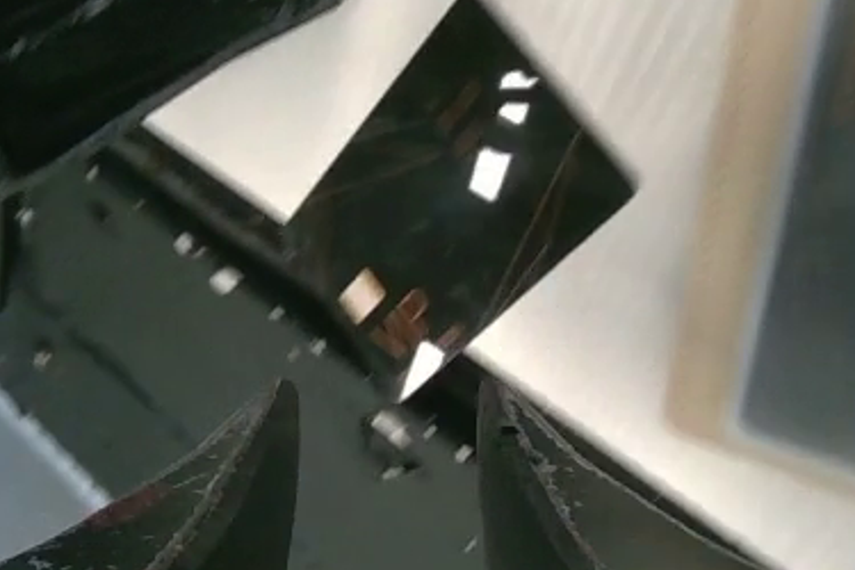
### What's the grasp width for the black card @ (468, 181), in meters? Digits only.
0.052

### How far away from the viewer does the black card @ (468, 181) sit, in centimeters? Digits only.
19.1

